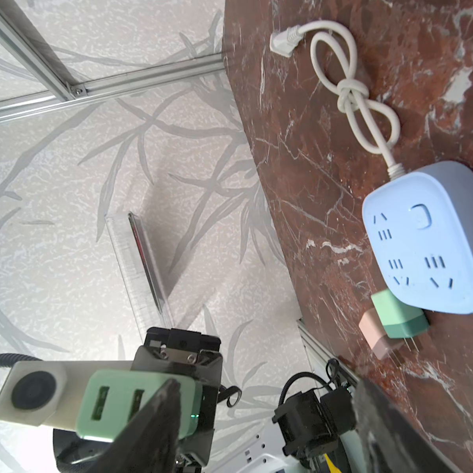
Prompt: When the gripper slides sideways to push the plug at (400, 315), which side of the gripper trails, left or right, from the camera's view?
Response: left

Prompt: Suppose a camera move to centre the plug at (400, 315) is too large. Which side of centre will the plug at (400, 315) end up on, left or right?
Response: left

